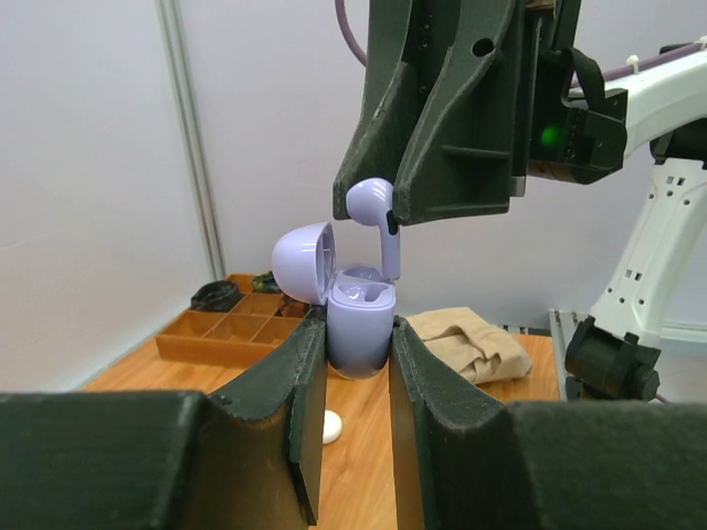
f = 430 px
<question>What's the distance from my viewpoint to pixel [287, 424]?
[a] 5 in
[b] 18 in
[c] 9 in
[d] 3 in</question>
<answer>d</answer>
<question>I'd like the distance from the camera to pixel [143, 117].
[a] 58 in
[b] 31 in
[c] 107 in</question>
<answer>b</answer>
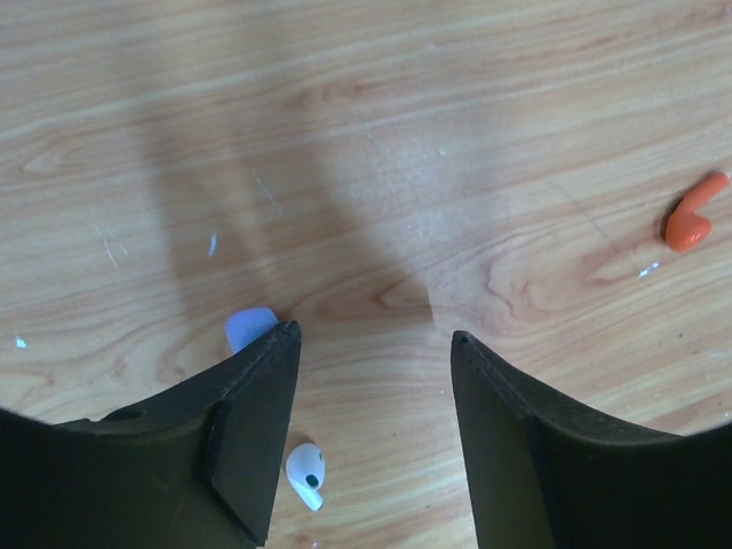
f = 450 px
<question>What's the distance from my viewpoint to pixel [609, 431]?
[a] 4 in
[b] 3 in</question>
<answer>b</answer>
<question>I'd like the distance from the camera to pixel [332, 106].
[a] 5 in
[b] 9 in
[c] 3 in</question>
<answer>a</answer>
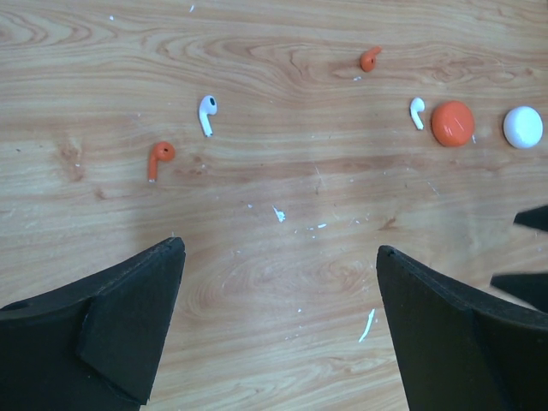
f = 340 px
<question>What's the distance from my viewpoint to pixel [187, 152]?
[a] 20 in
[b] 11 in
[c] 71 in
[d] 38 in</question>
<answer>b</answer>
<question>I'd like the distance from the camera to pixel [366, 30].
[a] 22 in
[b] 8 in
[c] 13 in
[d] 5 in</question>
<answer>c</answer>
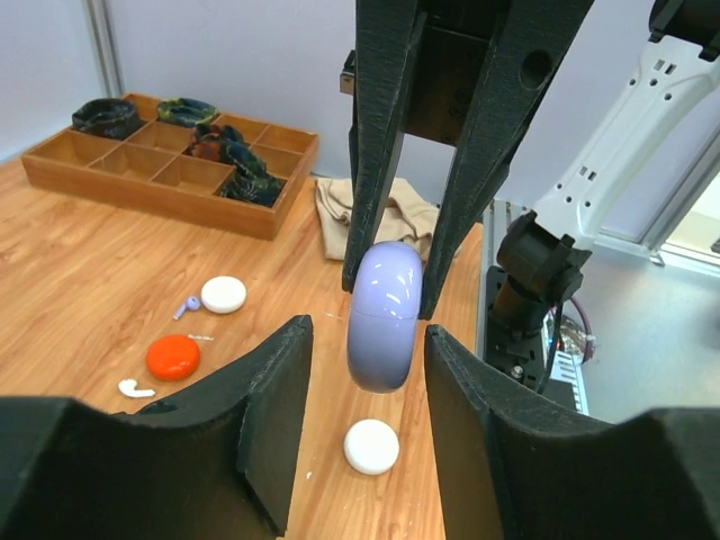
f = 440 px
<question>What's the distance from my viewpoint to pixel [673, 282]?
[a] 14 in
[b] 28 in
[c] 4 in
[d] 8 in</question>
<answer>b</answer>
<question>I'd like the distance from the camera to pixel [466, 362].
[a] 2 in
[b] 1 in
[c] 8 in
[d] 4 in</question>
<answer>d</answer>
